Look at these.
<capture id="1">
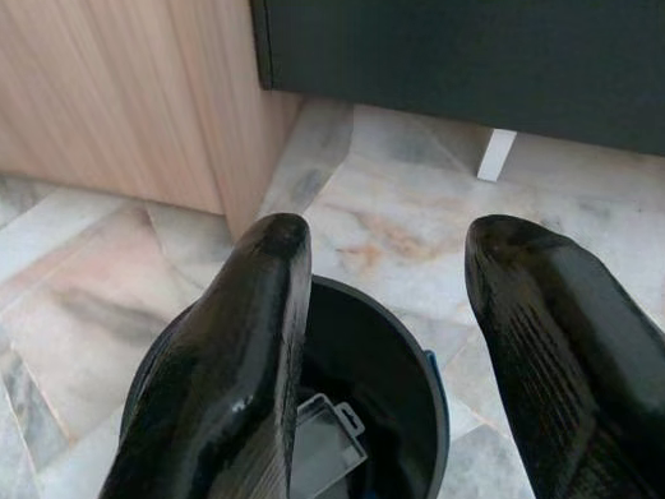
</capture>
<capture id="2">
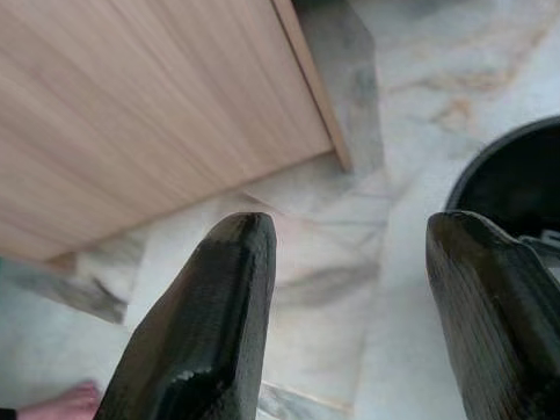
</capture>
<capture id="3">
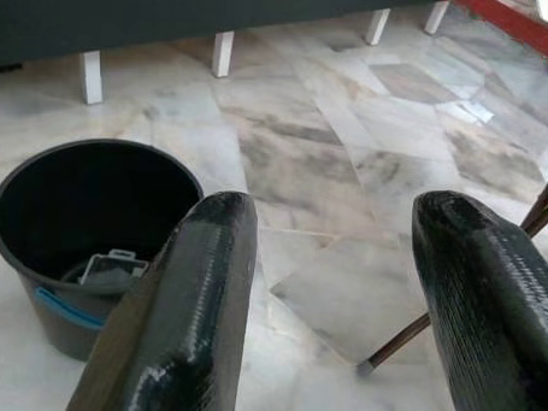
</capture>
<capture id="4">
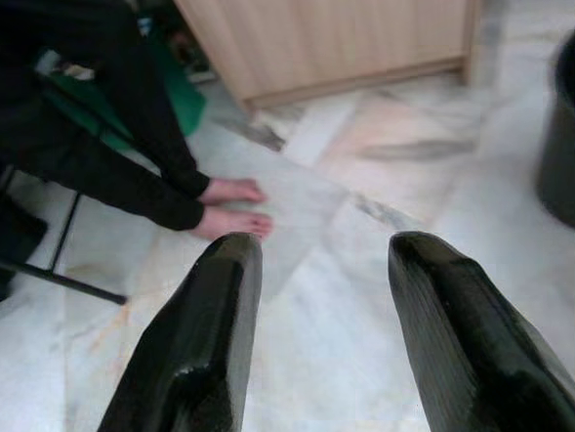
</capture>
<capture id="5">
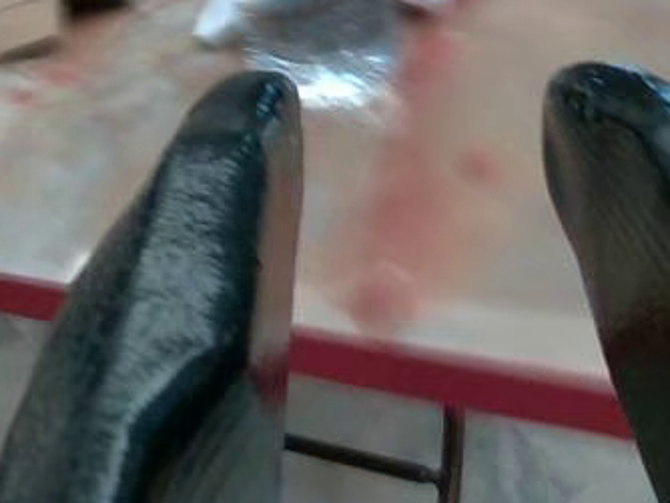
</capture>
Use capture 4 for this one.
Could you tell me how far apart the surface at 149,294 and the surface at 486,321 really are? Close to 92.3 cm.
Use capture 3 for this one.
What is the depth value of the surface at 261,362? The surface at 261,362 sits about 88.6 cm away.
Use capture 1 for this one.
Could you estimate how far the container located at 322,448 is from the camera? About 66.4 cm from the camera.
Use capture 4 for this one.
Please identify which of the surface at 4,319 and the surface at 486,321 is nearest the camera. The surface at 486,321.
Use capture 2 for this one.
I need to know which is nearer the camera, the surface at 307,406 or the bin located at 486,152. The bin located at 486,152, by the look of it.
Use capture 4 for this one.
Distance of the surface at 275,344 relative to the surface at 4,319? My estimate is 72.9 cm.
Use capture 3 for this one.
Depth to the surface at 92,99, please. It's roughly 121.2 cm from the lens.
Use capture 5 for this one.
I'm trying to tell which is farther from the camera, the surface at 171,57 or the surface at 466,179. That's the surface at 171,57.
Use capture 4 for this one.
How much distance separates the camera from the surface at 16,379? Somewhere near 90.8 cm.
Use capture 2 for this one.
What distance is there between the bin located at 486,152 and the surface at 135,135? Around 39.8 cm.
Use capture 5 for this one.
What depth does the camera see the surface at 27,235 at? Estimated at 24.2 cm.
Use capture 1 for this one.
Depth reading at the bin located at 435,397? Looks like 45.0 cm.
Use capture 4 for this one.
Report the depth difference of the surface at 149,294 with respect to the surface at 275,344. About 14.7 cm further away.
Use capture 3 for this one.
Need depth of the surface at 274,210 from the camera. 112.2 cm.
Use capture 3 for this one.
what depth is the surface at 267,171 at Somewhere near 119.9 cm.
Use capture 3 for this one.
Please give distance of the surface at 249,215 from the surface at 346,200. roughly 110.5 cm
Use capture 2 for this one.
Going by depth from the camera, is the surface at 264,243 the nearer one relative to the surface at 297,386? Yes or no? Yes
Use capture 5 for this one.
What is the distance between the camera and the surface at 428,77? I'd say 27.1 cm.
